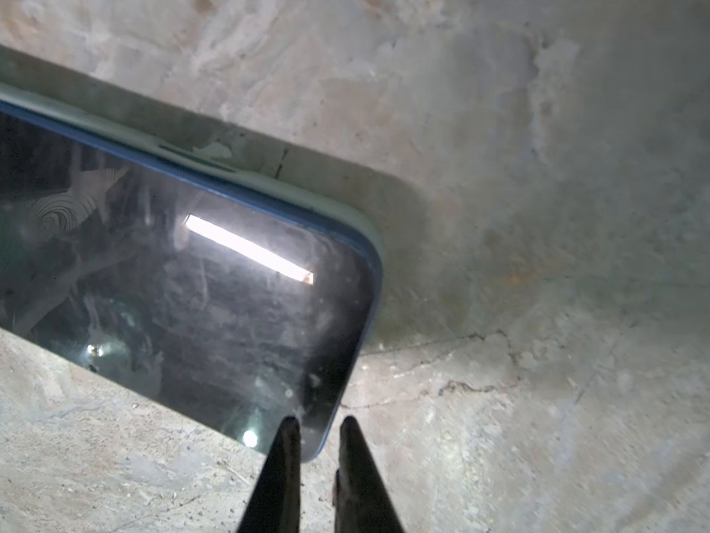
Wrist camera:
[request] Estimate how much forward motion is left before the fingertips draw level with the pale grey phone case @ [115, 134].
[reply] Approx. 3.3cm.
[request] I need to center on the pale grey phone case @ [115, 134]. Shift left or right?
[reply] Left.
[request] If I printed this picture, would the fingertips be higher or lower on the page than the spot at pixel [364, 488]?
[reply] Higher.
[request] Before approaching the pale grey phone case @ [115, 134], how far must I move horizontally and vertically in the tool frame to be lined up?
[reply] Left: 5.0cm and up: 6.4cm.
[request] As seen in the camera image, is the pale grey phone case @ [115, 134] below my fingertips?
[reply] No.
